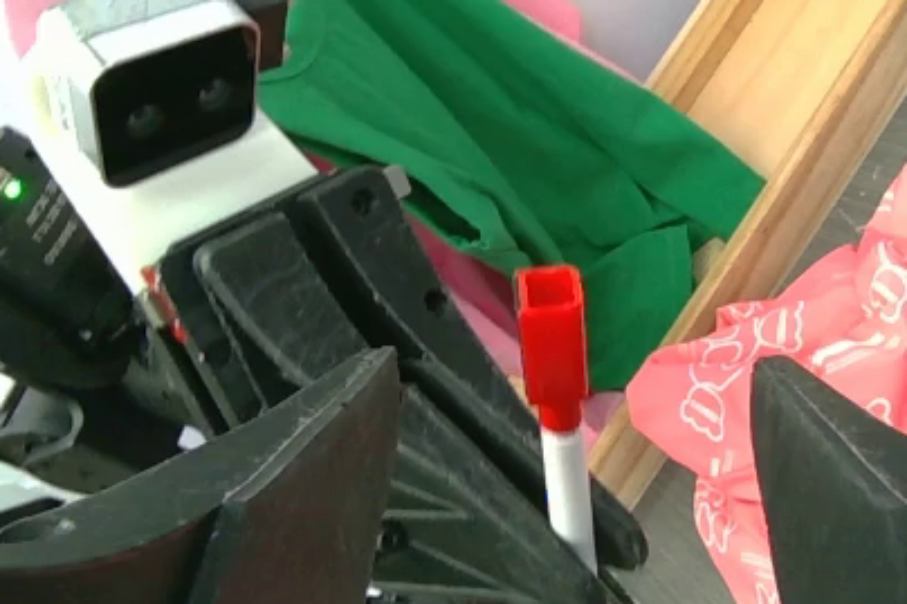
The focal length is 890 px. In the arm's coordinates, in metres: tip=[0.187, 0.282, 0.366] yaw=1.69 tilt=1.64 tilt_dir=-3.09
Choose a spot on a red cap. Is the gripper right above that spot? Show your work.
Red cap: at (551, 335)
Where the gripper would land: right of the image
Error right in the image ~ -0.005 m
Error up in the image ~ 0.010 m
Image right, in the arm's axes = (cos(yaw), sin(yaw)) = (cos(1.69), sin(1.69)) = (-0.119, 0.993)
Image up, in the arm's axes = (-sin(yaw), cos(yaw)) = (-0.993, -0.119)
Move = error right * image right + error up * image up = -0.005 * (-0.119, 0.993) + 0.010 * (-0.993, -0.119) = (-0.009, -0.006) m
Target = tip + move = (0.187, 0.282) + (-0.009, -0.006) = (0.178, 0.276) m
Distance to move = sqrt((-0.009)**2 + (-0.006)**2) = 0.011 m
Lined up (within 0.02 m)? 0.011 < 0.02, so yes
